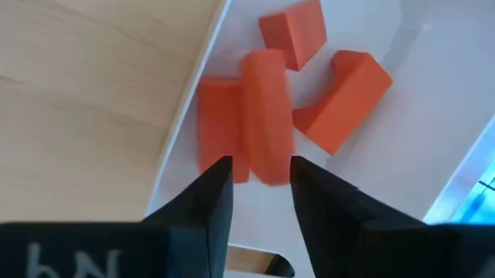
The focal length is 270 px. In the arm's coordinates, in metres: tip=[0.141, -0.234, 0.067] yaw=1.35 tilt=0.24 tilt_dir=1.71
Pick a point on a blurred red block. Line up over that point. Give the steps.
Blurred red block: pixel (266, 116)
Spot straight below the gripper: (232, 141)
Error right in the image ≈ 0.011 m
Error up in the image ≈ 0.019 m
Image right, in the arm's axes = (cos(yaw), sin(yaw)) = (cos(1.35), sin(1.35)) = (0.219, 0.976)
Image up, in the arm's axes = (-sin(yaw), cos(yaw)) = (-0.976, 0.219)
Move = error right × image right + error up × image up = 0.011 × (0.219, 0.976) + 0.019 × (-0.976, 0.219) = (-0.016, 0.015) m
Goal = tip + move = (0.141, -0.234) + (-0.016, 0.015) = (0.125, -0.219) m
Distance to move = √((-0.016)² + 0.015²) = 0.022 m
Lined up before moving (within 0.02 m)? 0.022 ≥ 0.02, so no
